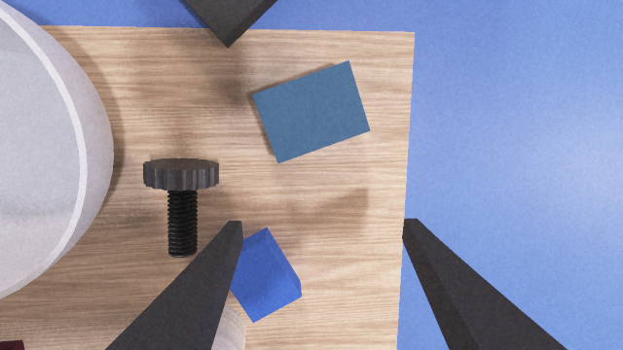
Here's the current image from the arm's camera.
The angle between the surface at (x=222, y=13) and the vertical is 90 degrees.
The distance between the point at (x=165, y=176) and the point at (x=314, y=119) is 8.0 cm.
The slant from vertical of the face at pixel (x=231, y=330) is 3 degrees.
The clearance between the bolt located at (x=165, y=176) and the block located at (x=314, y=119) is 3.1 cm.
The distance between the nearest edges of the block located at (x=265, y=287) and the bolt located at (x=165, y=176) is 1.3 cm.
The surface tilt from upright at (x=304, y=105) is 90 degrees.
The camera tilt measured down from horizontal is 78 degrees.
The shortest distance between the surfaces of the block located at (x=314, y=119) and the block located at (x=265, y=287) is 4.5 cm.
